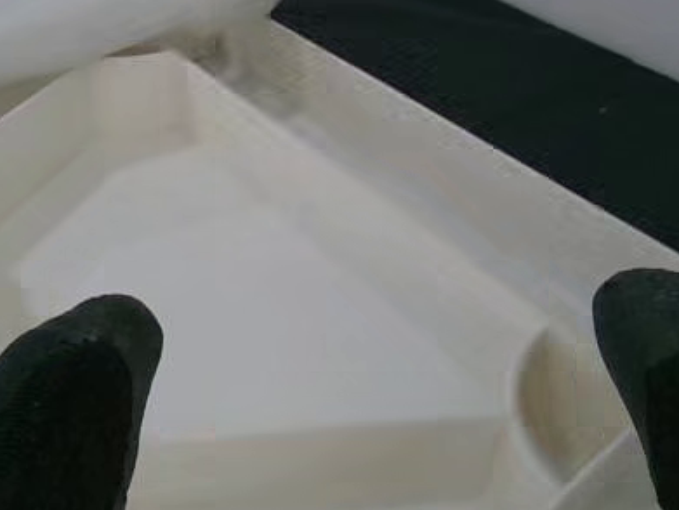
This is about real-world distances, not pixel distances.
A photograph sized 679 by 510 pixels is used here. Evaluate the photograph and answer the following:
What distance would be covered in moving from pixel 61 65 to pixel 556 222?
18.5 centimetres

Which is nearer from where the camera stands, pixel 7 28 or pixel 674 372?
pixel 674 372

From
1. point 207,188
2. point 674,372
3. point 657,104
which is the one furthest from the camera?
point 657,104

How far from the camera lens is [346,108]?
30.3 cm

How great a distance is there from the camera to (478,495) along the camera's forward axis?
183mm

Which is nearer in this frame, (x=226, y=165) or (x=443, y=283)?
(x=443, y=283)

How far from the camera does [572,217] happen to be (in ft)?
0.76

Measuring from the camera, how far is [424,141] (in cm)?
27.5

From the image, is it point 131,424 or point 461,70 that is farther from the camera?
point 461,70

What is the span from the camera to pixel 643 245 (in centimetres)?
20.8

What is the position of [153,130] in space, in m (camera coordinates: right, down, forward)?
(-0.077, -0.051, 0.291)

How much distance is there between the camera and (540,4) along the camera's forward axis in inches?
18.54

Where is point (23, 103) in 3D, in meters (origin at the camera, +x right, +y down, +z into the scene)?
(-0.112, -0.054, 0.248)

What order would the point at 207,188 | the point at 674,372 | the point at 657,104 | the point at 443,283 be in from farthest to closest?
the point at 657,104
the point at 207,188
the point at 443,283
the point at 674,372

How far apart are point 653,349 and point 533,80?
34.1 centimetres

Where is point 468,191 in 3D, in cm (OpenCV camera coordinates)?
(4.8, -2.4, 26.5)

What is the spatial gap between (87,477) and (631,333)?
0.219 ft

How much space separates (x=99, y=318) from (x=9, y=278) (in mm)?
164

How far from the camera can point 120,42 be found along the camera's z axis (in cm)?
26.7

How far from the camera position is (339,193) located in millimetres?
237

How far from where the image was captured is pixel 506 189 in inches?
9.85

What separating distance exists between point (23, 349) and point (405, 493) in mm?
127

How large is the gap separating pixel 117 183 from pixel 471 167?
136 millimetres
